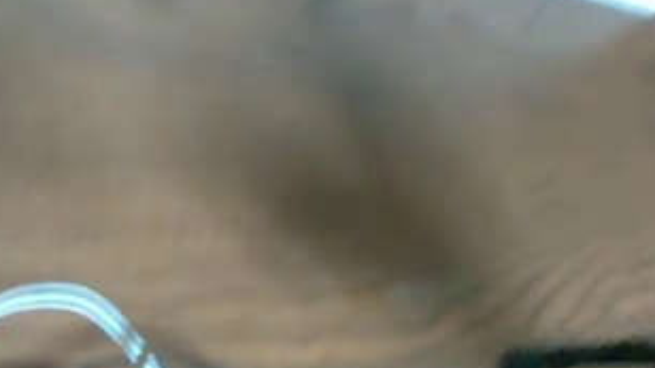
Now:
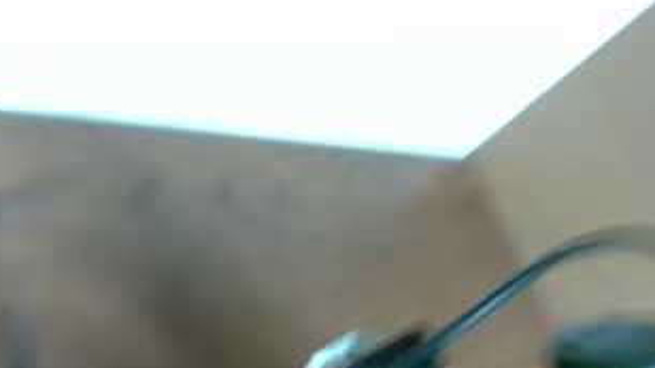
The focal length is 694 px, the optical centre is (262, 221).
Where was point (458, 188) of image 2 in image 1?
[644, 48]
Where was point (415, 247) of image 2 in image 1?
[593, 107]
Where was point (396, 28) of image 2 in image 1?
out of view
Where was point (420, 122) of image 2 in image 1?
out of view
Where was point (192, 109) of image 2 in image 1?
out of view
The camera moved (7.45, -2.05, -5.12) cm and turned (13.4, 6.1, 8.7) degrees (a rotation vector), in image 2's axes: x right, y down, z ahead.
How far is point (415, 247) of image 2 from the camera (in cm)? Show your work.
In image 1: (593, 107)
Lens distortion: small
Without the rotation = (593, 107) rotated by (-13.4, -6.1, -8.7) degrees = (494, 231)
Disparity in x = 494 - 415 = 79 px
Pixels from centre = 494 - 262 = 232 px
Depth = (focal length * move right - pixels from centre * move ahead) / disparity = (694 * 7.45 - 232 * (-5.12)) / 79 = (5170.3 - (-1187.84)) / 79 = 6358.14 / 79 = 80.5 cm
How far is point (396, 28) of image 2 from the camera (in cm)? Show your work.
In image 1: out of view, so can't triangulate
Estimated depth ≈ 65.5 cm
